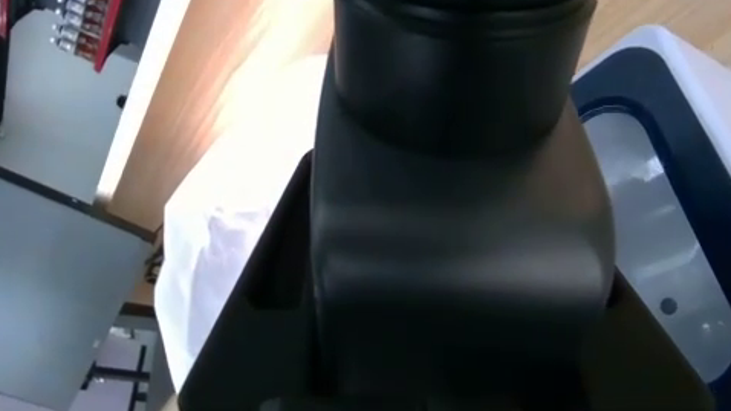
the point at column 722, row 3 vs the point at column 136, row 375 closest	point at column 722, row 3
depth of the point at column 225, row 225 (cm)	46.1
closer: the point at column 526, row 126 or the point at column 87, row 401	point at column 526, row 126
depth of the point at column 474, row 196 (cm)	6.3
